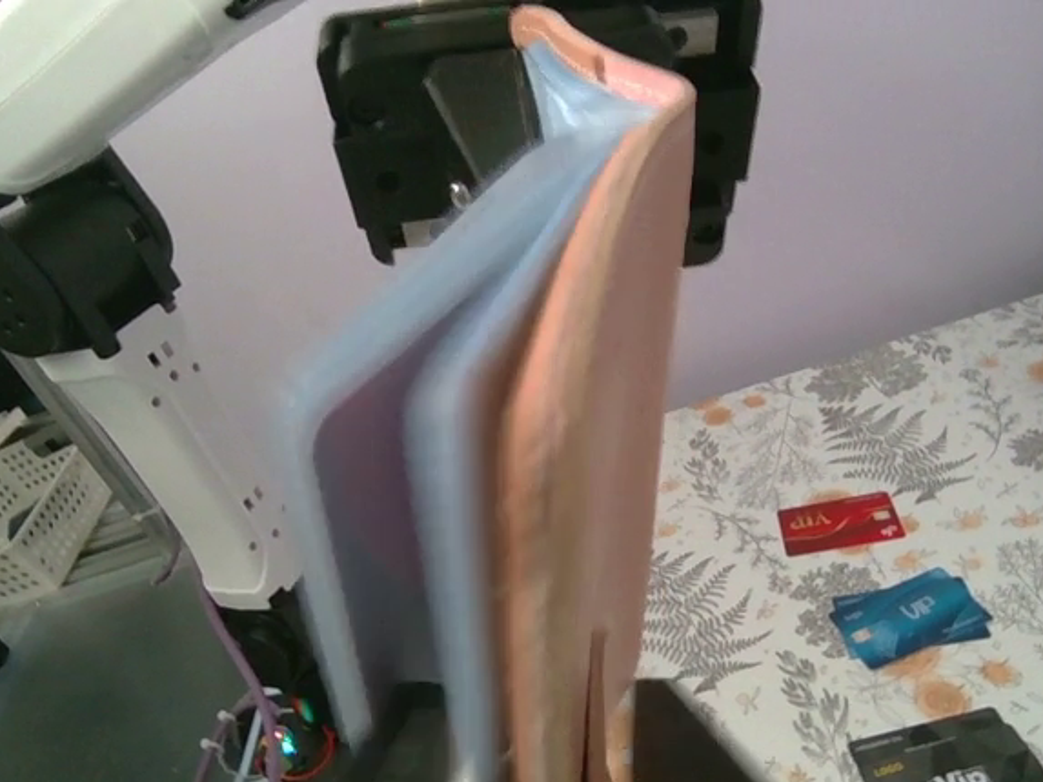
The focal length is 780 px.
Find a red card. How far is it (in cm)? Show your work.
Location: (845, 522)
Edges: (783, 534), (896, 514)
Apparent span = √((896 - 783)² + (534 - 514)²) = 115 px
Physical span ≈ 8.4 cm
Depth = focal length × physical span / apparent span = 780 × 8.4 / 115 = 57.0 cm
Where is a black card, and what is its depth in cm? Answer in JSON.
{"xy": [958, 781], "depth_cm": 41.9}
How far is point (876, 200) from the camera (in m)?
0.734
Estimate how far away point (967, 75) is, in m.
0.680
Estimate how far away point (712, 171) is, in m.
0.196
